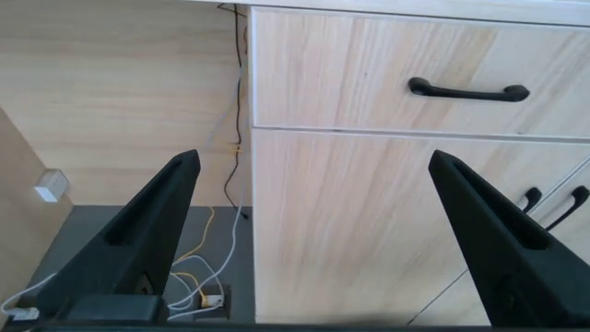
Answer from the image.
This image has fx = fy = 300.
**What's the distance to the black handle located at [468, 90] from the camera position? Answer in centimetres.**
Approx. 32 centimetres.

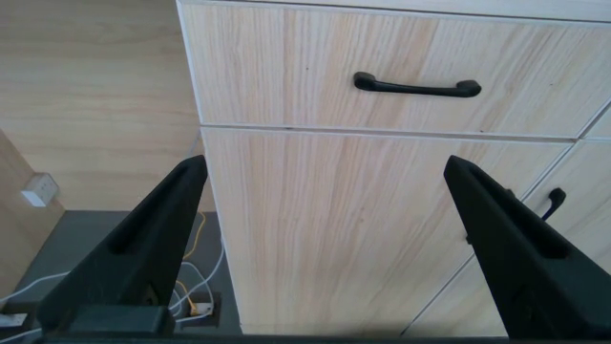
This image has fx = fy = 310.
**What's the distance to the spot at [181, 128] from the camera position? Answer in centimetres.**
Approx. 94 centimetres.

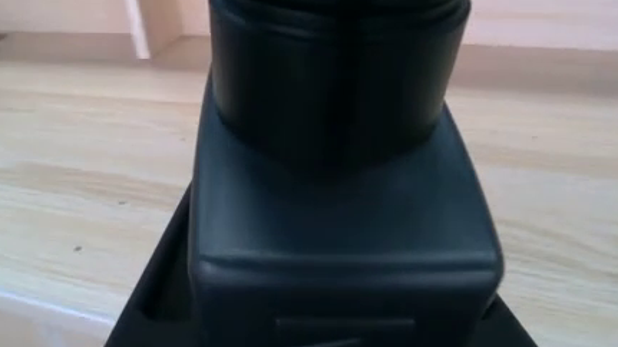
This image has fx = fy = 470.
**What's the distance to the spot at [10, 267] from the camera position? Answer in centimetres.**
Approx. 29 centimetres.

